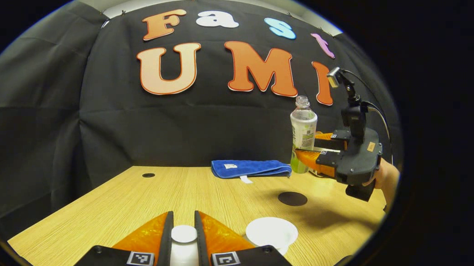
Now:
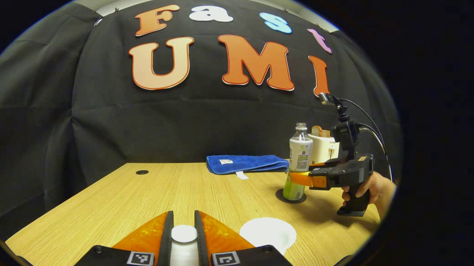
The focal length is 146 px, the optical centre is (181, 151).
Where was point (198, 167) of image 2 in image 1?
[203, 171]
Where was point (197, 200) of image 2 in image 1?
[203, 203]
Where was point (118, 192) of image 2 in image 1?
[126, 194]
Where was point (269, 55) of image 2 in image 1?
[274, 62]
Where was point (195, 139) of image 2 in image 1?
[201, 144]
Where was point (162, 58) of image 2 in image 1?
[170, 63]
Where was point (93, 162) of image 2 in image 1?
[99, 164]
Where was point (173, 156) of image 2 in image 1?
[179, 160]
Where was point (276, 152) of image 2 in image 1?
[278, 158]
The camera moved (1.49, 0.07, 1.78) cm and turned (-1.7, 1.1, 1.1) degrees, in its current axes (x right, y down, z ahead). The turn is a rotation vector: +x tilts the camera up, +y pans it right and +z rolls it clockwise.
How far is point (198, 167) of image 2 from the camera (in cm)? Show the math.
Same point in image 1: (203, 171)
Lens distortion: small
Corrected for the turn = (203, 171) rotated by (1.7, -1.1, -1.1) degrees = (200, 166)
Disparity in x = 200 - 198 = 2 px, too small to triangulate
Depth by eye: about 65.9 cm
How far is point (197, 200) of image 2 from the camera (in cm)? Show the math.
Same point in image 1: (203, 203)
Lens distortion: too large to triangulate
Depth by eye: about 37.5 cm
